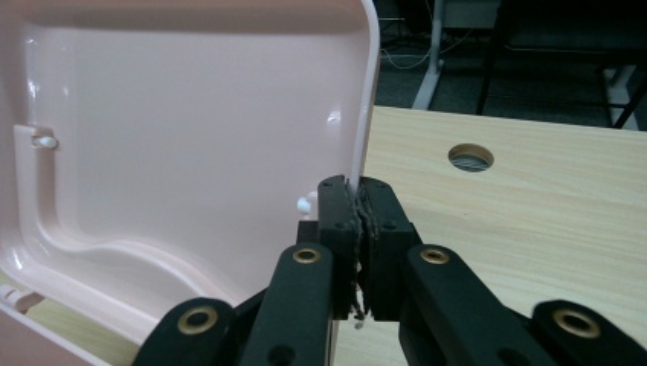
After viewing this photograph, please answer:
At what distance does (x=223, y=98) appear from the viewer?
17.3 centimetres

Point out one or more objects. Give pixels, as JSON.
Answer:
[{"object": "lid", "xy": [365, 115]}]

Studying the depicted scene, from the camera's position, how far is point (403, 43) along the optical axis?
195.2cm

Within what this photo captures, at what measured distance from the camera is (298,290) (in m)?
0.062

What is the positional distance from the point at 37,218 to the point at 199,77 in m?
0.150

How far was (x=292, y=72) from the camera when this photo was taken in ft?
0.525

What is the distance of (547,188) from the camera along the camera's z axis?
338 millimetres

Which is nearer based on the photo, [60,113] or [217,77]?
[217,77]

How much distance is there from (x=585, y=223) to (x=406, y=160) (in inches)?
7.12

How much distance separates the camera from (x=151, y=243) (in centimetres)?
20.5

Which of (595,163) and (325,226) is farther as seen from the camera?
(595,163)

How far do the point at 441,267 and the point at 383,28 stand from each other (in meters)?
2.279

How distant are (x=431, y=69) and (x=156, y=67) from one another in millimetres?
1632

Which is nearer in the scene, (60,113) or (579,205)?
(60,113)

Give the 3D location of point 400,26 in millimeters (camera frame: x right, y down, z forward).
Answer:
(469, -943, 1998)

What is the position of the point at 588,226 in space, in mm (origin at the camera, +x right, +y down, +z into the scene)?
(244, 41, 302)

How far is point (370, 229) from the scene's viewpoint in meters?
0.085

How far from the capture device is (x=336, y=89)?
0.150 meters
